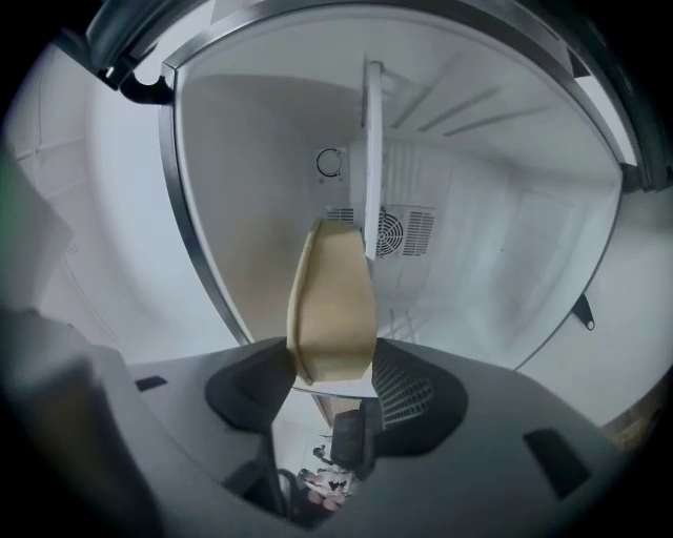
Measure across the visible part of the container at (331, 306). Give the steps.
True size ≈ 5.2 cm
Edge pixels: (289, 302), (374, 302)
Apparent size = 374 - 289 = 85 px
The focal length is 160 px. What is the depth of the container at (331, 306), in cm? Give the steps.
Depth = focal length * true size / apparent size = 160 * 5.2 / 85 = 9.8 cm
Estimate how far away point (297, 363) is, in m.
0.087
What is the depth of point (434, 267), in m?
0.309
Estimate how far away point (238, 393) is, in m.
0.047
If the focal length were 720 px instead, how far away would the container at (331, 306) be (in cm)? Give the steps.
Depth = focal length * true size / apparent size = 720 * 5.2 / 85 = 44.0 cm
